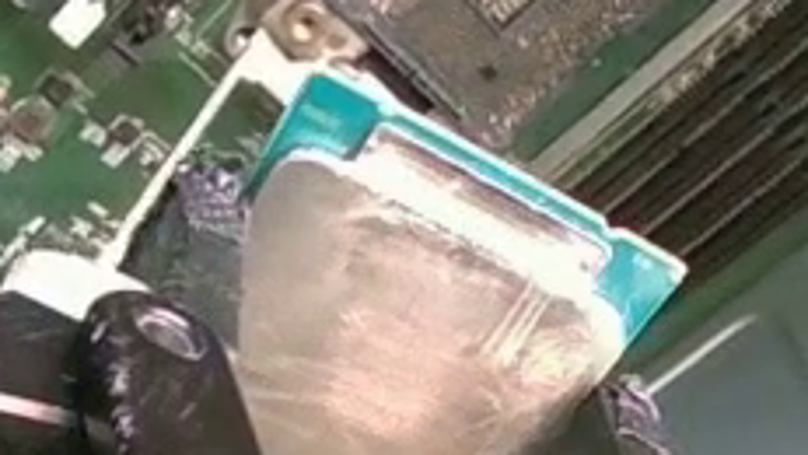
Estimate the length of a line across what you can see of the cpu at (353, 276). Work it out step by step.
Real size ~ 4.2 cm
Opposite edges: (247, 192), (545, 430)
Size in pixels = sqrt((545 - 247)**2 + (430 - 192)**2) = 381 px
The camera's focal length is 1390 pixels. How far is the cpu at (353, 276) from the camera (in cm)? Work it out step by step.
Depth = focal length * real size / size in pixels = 1390 * 4.2 / 381 = 15.3 cm
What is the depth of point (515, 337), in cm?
14.5
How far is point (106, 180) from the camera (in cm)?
29.9
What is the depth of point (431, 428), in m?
0.152
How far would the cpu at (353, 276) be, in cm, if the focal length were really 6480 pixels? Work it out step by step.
Depth = focal length * real size / size in pixels = 6480 * 4.2 / 381 = 71.4 cm
